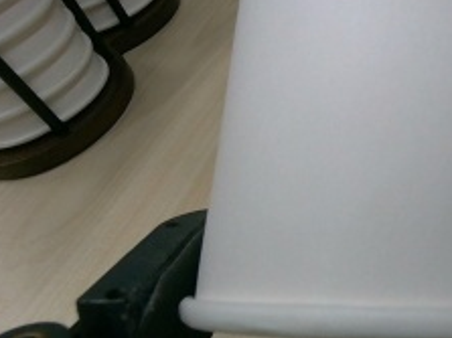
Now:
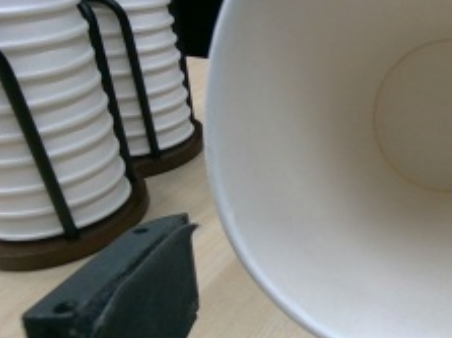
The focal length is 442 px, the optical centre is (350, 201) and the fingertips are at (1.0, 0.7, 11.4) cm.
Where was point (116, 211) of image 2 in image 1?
[98, 95]
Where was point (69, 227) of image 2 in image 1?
[55, 123]
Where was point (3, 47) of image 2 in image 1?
out of view
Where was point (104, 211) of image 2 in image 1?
[85, 98]
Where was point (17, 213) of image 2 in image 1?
out of view
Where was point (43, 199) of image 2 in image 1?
[14, 99]
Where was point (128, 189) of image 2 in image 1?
[105, 68]
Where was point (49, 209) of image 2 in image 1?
[25, 107]
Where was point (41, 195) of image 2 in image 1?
[9, 93]
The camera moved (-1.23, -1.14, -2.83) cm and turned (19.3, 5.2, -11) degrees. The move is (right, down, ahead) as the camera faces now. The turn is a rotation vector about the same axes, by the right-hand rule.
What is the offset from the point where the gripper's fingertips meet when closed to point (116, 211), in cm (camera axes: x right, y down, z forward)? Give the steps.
In image 1: (98, 95)
Lens distortion: small
Corrected for the turn = (98, 95) rotated by (-19.3, -5.2, 11) degrees = (65, 193)
Parallax in x = 65 - 116 = -51 px
Pixels from centre = 65 - 350 = -285 px
Depth = (focal length * move right - pixels from centre * move ahead) / parallax = (442 * (-1.23) - (-285) * (-2.83)) / (-51) = (-543.66 - 806.55) / (-51) = -1350.21 / (-51) = 26.5 cm
Right of the camera ≈ -14.2 cm
Down from the camera ≈ 0.6 cm
Offset = (right, down, depth) - fingertips = (-14.2, 0.6, 26.5) - (1.0, 0.7, 11.4) = (-15.2, -0.1, 15.1) cm
If I closed now, would that point be between the fingertips? no
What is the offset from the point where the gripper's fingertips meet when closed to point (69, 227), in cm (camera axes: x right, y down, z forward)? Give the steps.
In image 1: (55, 123)
Lens distortion: small
Corrected for the turn = (55, 123) rotated by (-19.3, -5.2, 11) degrees = (9, 211)
Parallax in x = 9 - 69 = -60 px
Pixels from centre = 9 - 350 = -341 px
Depth = (focal length * move right - pixels from centre * move ahead) / parallax = (442 * (-1.23) - (-341) * (-2.83)) / (-60) = (-543.66 - 965.03) / (-60) = -1508.69 / (-60) = 25.1 cm
Right of the camera ≈ -16.1 cm
Down from the camera ≈ 1.5 cm
Offset = (right, down, depth) - fingertips = (-16.1, 1.5, 25.1) - (1.0, 0.7, 11.4) = (-17.1, 0.8, 13.7) cm
If I closed now, would that point be between the fingertips? no
